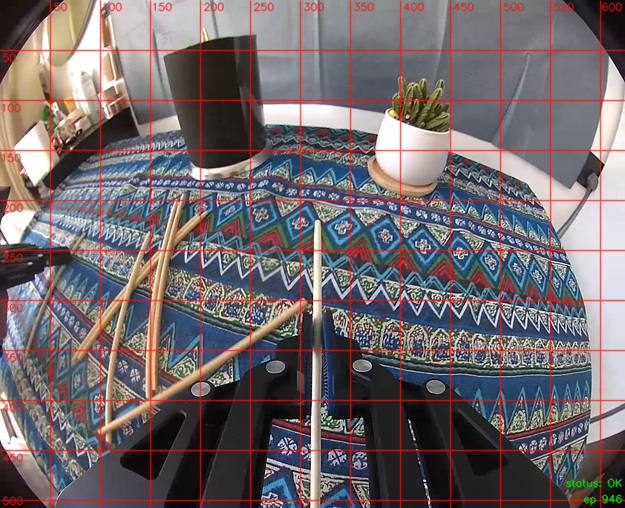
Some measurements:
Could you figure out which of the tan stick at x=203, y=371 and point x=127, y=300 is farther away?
point x=127, y=300
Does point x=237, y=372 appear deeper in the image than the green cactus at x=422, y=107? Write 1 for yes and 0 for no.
0
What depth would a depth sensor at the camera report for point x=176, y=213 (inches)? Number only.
8.3
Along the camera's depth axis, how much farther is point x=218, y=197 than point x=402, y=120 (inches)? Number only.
1.5
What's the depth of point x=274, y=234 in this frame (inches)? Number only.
8.0
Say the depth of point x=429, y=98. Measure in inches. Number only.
6.7
